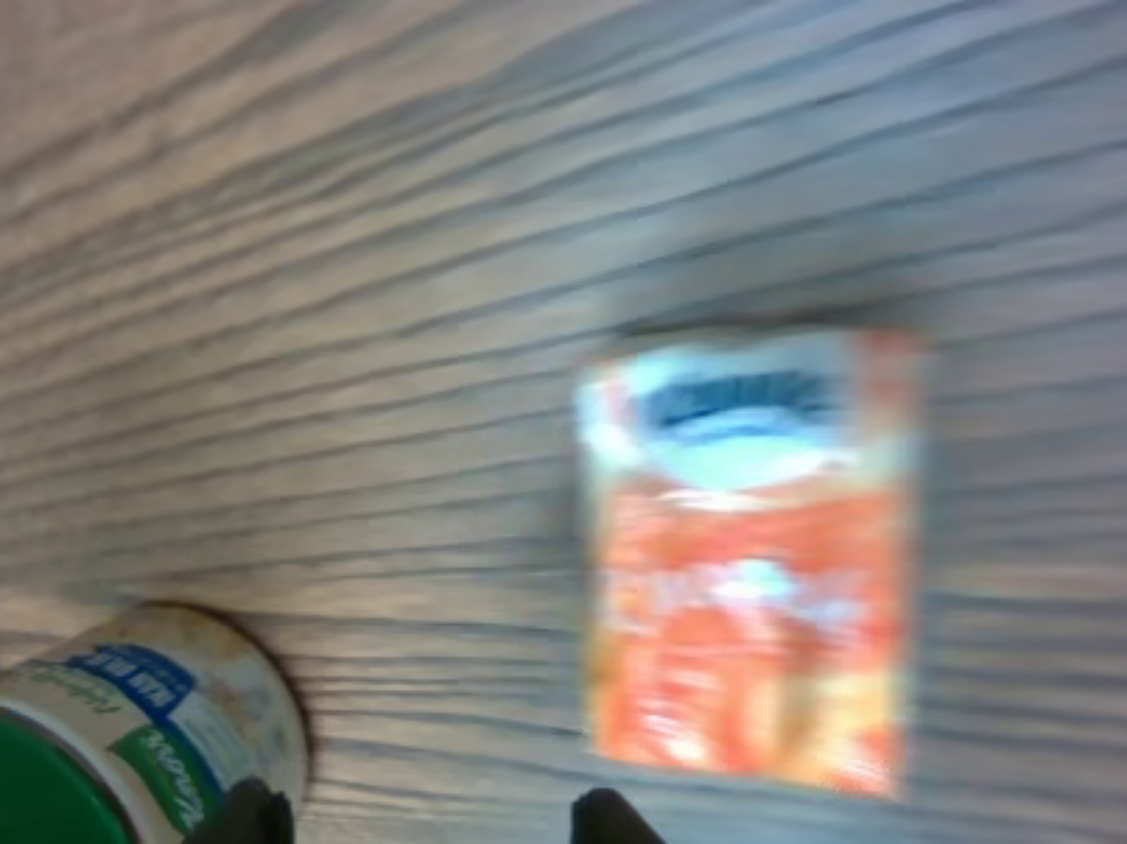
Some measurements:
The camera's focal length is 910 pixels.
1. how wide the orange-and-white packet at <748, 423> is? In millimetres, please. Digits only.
48
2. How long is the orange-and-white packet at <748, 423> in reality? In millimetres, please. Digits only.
73
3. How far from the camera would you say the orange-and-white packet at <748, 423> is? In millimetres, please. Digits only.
138
